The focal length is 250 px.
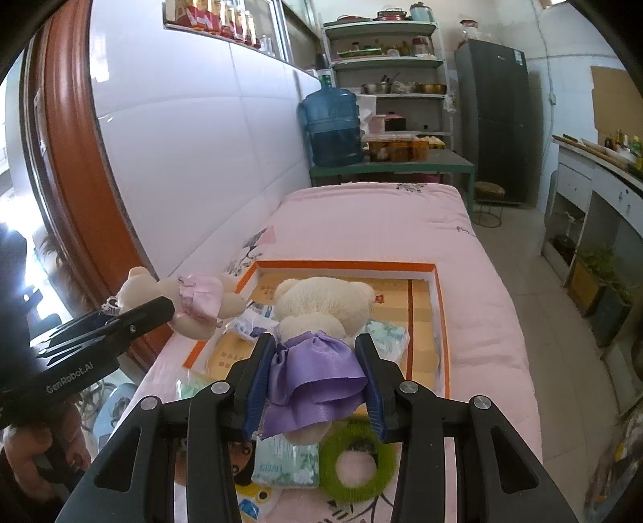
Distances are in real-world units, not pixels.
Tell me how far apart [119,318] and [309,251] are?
15.51 inches

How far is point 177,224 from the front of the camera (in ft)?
1.285

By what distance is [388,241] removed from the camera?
1.537 ft

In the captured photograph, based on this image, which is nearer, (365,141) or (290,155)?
(290,155)

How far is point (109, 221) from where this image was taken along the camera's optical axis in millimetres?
253

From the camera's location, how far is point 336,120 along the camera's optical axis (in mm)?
1004

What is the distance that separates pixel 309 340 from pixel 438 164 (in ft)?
3.742

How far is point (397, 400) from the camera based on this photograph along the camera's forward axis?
0.241ft

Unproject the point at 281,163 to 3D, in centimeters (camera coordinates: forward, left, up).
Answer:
(82.4, 13.2, 40.0)

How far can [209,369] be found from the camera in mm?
286

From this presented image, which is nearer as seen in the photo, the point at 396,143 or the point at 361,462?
the point at 361,462

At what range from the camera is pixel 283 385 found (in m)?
0.097

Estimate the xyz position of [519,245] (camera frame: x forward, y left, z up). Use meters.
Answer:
(1.237, -1.340, 0.195)

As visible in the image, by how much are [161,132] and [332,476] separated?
0.534 meters

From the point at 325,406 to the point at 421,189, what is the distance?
0.706 meters

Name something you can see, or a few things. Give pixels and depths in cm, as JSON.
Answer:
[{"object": "pink bedspread", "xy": [486, 322], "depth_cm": 27.1}, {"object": "purple-dress bear", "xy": [322, 306], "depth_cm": 13.5}]

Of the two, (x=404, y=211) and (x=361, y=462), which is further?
(x=404, y=211)

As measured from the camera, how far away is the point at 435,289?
317 mm
